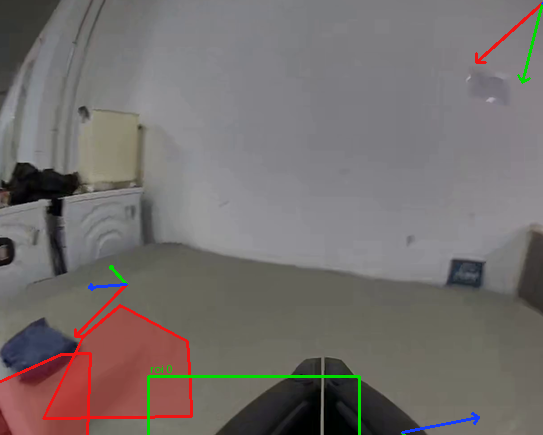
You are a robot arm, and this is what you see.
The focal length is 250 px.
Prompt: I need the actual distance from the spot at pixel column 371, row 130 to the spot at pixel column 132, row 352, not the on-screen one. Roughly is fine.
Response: The 3D distance between the spot at pixel column 371, row 130 and the spot at pixel column 132, row 352 comes to 1199 millimeters.

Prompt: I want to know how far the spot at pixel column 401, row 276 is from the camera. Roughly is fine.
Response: From where the picture was taken, the spot at pixel column 401, row 276 is about 1059 millimeters away.

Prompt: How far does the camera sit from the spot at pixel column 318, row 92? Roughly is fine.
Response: The camera sees the spot at pixel column 318, row 92 at a depth of 1145 millimeters.

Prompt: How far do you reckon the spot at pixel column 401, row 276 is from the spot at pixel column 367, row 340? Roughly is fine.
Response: Between the spot at pixel column 401, row 276 and the spot at pixel column 367, row 340, the distance is 609 millimeters.

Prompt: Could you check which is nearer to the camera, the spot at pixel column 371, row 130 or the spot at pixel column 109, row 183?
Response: Between the spot at pixel column 371, row 130 and the spot at pixel column 109, row 183, the lens is nearest to the spot at pixel column 371, row 130.

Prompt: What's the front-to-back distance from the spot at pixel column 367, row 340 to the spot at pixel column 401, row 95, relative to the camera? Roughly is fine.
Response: Relative to the camera, the spot at pixel column 401, row 95 is deeper than the spot at pixel column 367, row 340 by 412 millimeters.

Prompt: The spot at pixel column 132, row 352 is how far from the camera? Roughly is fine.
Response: The spot at pixel column 132, row 352 is at a depth of 504 millimeters.

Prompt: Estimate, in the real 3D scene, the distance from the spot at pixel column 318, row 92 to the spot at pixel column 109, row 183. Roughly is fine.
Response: The straight-line distance between the spot at pixel column 318, row 92 and the spot at pixel column 109, row 183 is 1327 millimeters.

